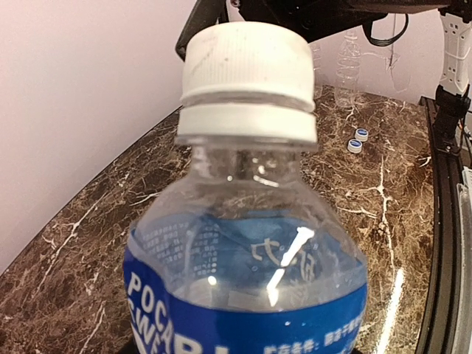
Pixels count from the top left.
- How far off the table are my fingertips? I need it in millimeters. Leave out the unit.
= 228
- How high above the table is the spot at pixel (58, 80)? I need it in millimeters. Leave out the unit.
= 246
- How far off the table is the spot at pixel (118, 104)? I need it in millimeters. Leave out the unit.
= 108
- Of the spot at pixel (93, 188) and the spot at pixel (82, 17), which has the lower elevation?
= spot at pixel (93, 188)
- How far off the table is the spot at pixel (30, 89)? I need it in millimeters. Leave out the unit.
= 263
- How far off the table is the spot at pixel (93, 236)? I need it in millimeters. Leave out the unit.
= 0
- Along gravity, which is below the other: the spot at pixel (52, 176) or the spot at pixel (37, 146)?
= spot at pixel (52, 176)
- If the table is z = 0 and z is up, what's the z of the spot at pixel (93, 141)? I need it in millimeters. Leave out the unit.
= 67
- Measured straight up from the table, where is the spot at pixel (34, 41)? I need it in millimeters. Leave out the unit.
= 353
